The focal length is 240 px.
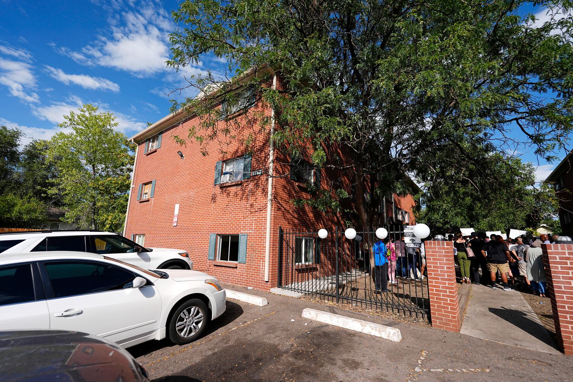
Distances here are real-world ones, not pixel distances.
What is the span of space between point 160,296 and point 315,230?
710 centimetres

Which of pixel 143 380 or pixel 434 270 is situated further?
pixel 434 270

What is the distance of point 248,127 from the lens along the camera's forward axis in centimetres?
981

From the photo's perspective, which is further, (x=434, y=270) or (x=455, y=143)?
(x=455, y=143)

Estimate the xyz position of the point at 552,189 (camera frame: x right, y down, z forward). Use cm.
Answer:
(843, -6, 768)

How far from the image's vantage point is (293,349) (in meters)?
3.85

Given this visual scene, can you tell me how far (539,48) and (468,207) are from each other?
13.5 m

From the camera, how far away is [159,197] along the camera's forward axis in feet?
42.8

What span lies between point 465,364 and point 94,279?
530 centimetres

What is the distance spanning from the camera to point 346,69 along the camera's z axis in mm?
8677

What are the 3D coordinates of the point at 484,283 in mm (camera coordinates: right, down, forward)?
(7631, 3577, 9314)

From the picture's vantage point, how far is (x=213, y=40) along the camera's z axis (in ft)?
25.4

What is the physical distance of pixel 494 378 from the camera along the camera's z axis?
10.0 ft

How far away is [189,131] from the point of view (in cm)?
1112

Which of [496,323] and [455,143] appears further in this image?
[455,143]

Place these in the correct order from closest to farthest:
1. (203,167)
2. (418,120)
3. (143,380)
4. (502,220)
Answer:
(143,380) → (418,120) → (203,167) → (502,220)

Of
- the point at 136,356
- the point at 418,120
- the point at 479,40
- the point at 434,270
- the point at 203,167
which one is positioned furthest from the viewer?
the point at 203,167

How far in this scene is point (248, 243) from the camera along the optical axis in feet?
27.6

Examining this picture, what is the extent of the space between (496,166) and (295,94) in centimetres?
741

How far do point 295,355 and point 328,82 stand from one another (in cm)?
799

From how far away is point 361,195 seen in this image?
9.46 meters

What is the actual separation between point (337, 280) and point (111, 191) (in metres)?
21.7

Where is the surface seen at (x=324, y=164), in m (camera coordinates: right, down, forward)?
(1.58, -1.07, 10.00)
